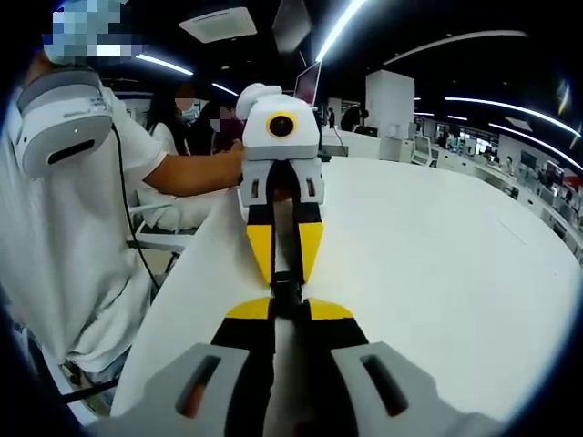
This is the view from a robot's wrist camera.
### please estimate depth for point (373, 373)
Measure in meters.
About 0.048 meters

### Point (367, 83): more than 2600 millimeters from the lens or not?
Yes

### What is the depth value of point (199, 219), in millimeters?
About 775 millimeters

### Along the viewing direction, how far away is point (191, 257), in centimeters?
About 17.2 centimeters

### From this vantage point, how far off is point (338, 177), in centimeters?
About 43.8 centimeters

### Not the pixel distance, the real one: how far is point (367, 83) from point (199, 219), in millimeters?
About 5803 millimeters

